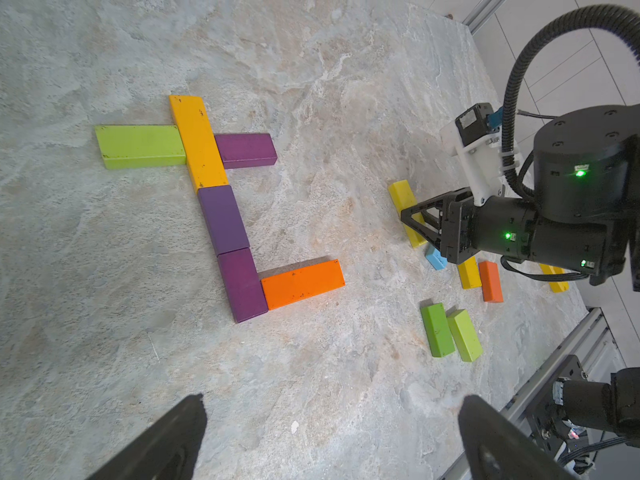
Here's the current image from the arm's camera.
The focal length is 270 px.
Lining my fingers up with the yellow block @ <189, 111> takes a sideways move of 137 millimeters to the left.
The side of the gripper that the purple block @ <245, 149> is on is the left.
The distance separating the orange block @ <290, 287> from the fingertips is 168 millimeters.
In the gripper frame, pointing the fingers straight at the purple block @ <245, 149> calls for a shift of 90 millimeters to the left and 53 millimeters up.
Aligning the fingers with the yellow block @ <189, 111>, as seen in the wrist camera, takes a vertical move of 85 millimeters up.
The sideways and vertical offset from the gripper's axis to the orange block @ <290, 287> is 42 millimeters to the left and 56 millimeters down.
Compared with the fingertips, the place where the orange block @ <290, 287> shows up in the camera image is higher.
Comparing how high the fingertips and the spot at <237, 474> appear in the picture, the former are higher.
